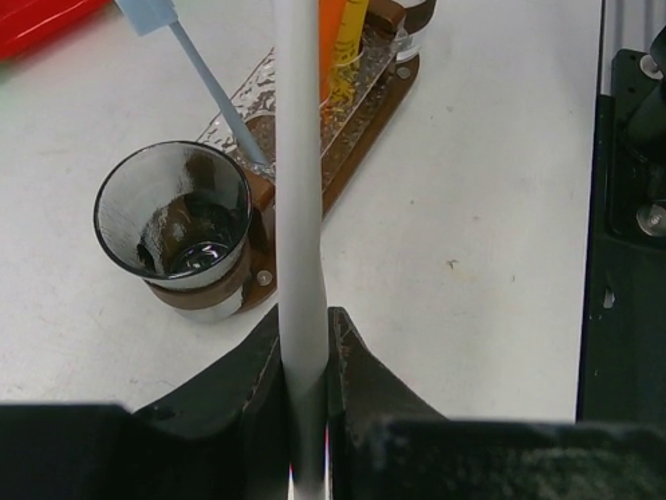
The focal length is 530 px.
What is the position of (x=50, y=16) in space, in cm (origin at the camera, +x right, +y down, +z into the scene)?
(-24.6, -20.3, 45.4)

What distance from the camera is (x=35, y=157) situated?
0.438 meters

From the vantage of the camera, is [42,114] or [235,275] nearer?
[235,275]

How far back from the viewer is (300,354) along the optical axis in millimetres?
99

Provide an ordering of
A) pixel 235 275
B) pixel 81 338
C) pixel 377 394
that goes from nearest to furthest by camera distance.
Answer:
pixel 377 394 < pixel 235 275 < pixel 81 338

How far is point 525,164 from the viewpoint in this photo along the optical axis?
0.458 meters

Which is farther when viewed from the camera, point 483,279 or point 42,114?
point 42,114

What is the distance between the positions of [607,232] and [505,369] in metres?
0.151

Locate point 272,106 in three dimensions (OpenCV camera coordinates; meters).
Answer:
(-0.040, -0.096, 0.354)

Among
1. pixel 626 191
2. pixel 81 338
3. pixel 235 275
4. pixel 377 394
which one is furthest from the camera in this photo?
pixel 626 191

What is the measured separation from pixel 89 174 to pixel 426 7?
30.2 centimetres

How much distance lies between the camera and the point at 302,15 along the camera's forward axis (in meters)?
0.084

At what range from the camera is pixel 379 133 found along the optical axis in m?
0.441

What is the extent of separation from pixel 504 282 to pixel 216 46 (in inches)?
13.13

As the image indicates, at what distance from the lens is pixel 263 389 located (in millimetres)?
87

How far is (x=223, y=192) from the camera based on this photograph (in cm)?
31.3

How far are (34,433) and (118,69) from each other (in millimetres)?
508

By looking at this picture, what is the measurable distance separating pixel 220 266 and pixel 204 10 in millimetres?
340

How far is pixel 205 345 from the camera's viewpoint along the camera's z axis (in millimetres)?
386

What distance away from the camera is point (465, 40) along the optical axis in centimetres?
50.6

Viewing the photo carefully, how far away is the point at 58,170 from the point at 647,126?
0.490 metres

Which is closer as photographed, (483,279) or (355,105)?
(355,105)

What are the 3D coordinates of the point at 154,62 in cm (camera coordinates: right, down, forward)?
(-16.3, -17.2, 48.0)
